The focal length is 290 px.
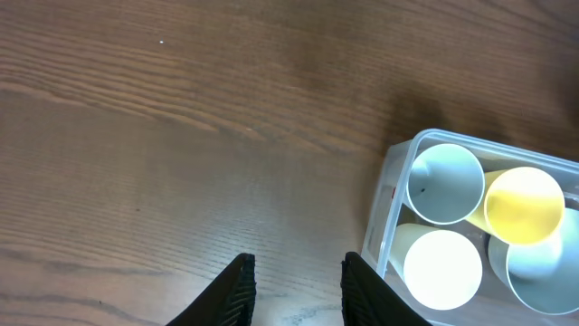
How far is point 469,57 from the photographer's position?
1.217 feet

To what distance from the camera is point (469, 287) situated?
0.920 ft

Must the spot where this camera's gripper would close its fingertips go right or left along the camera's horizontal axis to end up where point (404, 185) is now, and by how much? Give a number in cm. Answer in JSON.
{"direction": "right", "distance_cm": 10.6}

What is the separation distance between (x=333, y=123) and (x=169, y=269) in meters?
0.270

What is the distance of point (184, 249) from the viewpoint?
1.181 ft

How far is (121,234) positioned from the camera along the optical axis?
14.04 inches

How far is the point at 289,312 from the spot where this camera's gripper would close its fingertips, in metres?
0.311

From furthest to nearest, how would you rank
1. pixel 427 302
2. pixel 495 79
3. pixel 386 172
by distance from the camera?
pixel 495 79 → pixel 386 172 → pixel 427 302

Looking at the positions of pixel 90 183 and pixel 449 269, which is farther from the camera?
pixel 90 183

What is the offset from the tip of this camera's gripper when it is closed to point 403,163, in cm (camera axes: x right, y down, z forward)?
(10.6, -3.4, 17.9)

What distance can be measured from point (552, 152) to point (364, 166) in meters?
0.248

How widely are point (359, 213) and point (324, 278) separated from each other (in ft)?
0.305

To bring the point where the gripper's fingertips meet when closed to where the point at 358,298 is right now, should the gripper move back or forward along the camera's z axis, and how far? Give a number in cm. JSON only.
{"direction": "back", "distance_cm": 2.4}

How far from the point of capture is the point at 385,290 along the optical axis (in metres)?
0.067

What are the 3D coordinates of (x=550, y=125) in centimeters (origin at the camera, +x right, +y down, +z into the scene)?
(33.5, -4.9, 37.6)

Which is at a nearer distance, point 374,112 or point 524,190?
point 524,190

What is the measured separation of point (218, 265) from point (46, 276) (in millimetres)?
208

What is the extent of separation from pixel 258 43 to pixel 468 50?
0.266 metres

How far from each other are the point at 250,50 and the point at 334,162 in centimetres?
17.3

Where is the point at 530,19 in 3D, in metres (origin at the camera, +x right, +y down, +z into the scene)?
(0.306, -0.184, 0.373)

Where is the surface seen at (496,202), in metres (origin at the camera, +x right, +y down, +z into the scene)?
(0.206, 0.039, 0.293)

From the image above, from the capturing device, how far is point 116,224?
0.356 meters

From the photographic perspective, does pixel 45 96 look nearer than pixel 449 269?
No

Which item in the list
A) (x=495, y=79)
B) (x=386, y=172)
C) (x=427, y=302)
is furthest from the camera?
(x=495, y=79)

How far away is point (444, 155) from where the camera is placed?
30.5cm

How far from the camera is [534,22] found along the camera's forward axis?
373mm

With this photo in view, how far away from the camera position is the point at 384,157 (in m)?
0.368
